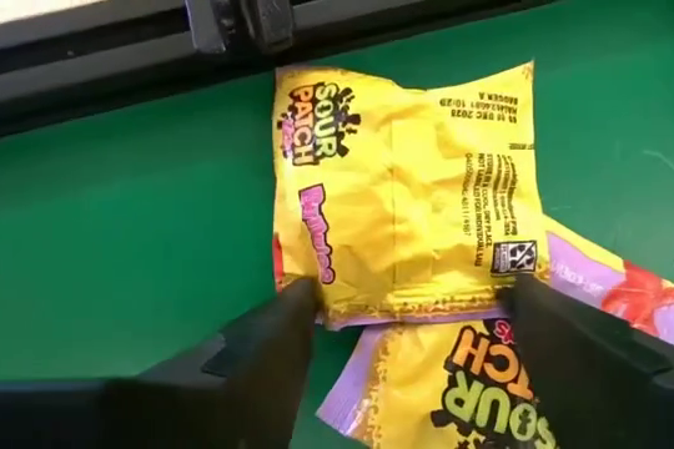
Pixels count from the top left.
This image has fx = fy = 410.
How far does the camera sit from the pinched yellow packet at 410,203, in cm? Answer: About 10.1 cm from the camera.
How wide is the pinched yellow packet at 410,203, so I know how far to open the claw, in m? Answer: I'd put it at 0.071 m.
